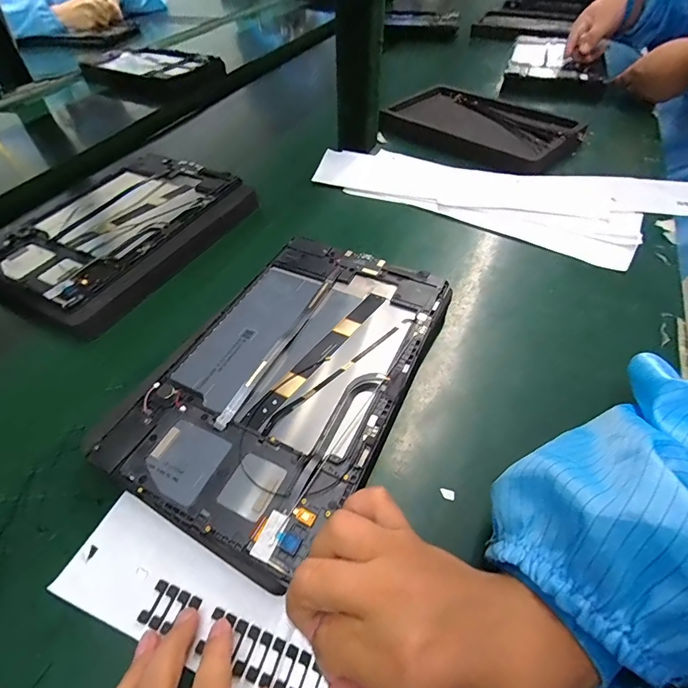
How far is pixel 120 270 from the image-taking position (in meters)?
0.349

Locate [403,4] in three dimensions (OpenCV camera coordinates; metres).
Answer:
(0.246, -1.416, 1.615)

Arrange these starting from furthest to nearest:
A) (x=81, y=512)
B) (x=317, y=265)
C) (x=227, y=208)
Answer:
1. (x=227, y=208)
2. (x=317, y=265)
3. (x=81, y=512)

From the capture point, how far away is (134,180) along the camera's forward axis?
0.450 meters

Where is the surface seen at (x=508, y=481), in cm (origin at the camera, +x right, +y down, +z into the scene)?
(8.0, 6.7, 18.9)

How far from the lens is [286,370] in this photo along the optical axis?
265mm

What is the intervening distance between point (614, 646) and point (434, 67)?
3.026 ft

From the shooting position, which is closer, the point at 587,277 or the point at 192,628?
the point at 192,628

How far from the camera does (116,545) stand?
0.220m

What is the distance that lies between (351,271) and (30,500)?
267 millimetres

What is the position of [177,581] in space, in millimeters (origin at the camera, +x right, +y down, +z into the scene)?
(-90, 128, 209)

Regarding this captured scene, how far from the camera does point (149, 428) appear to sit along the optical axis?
0.238 metres

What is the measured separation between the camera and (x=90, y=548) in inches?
8.65

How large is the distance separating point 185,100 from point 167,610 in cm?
76.2

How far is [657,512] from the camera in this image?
0.473 ft

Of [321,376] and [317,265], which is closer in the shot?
[321,376]

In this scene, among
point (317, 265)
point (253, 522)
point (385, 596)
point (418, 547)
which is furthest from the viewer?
point (317, 265)

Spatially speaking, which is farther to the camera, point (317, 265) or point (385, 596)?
point (317, 265)

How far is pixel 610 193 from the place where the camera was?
0.440 metres

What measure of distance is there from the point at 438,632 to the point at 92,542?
19.6 cm

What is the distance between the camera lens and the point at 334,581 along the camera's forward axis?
159 mm

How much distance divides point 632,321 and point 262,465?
0.319 meters
